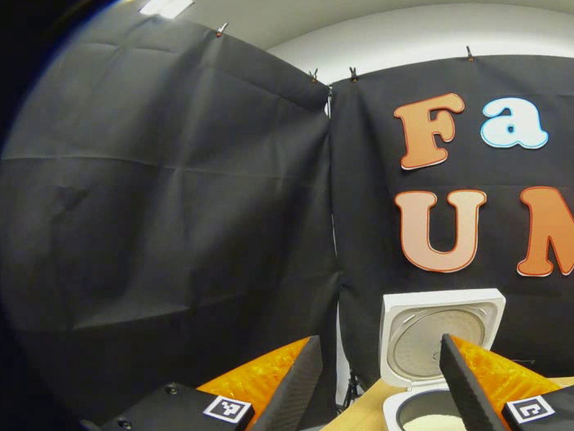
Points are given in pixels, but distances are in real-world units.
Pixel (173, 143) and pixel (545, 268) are 45.2 in apart.
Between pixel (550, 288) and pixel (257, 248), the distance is 36.5 in.
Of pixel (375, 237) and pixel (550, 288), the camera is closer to pixel (550, 288).
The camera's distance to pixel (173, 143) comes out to 26.4 in.
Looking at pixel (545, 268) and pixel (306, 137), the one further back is pixel (306, 137).
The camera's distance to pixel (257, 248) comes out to 32.2 in.
